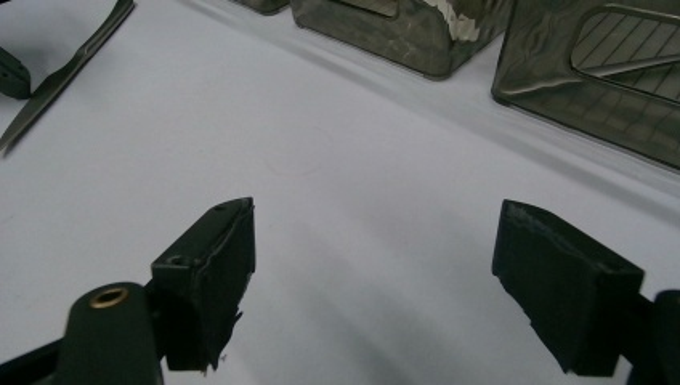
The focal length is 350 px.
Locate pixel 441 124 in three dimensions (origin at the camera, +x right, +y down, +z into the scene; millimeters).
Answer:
(58, -38, 196)

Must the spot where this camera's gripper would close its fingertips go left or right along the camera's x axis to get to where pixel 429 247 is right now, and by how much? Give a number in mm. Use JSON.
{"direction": "right", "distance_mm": 29}

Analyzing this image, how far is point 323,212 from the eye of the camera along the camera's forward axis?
0.554ft

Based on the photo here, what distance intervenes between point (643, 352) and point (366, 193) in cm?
12.3

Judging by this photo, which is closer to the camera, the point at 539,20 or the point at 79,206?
the point at 539,20

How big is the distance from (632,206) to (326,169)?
5.49 inches

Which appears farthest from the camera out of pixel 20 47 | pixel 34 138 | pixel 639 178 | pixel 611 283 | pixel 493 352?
pixel 20 47

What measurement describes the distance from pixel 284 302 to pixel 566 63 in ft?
0.55

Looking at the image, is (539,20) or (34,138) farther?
(34,138)

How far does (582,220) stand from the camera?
14.8 cm

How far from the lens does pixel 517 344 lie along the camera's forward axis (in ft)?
0.40

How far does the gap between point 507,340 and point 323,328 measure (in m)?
0.07

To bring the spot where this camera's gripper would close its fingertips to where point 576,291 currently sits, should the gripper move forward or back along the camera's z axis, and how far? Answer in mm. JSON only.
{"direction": "back", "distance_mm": 44}

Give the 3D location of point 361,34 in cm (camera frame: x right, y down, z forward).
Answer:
(1.5, -11.1, 24.3)

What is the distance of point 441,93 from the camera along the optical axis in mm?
213

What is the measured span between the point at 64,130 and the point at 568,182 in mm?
310

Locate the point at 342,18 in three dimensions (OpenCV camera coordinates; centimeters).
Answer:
(0.2, -12.3, 24.6)

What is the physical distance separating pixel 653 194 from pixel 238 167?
20.0 centimetres

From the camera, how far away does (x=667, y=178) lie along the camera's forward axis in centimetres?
15.5

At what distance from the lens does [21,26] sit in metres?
0.36

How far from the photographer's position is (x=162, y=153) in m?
0.21

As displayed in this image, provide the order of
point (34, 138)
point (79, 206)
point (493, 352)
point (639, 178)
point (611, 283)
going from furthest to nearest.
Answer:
point (34, 138) > point (79, 206) > point (639, 178) > point (493, 352) > point (611, 283)

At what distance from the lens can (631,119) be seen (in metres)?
0.16

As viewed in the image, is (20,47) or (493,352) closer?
(493,352)

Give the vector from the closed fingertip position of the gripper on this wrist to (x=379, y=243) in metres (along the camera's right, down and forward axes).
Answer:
(0.009, 0.016, 0.042)

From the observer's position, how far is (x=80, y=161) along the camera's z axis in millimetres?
217

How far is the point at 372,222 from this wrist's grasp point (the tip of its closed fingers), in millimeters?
50
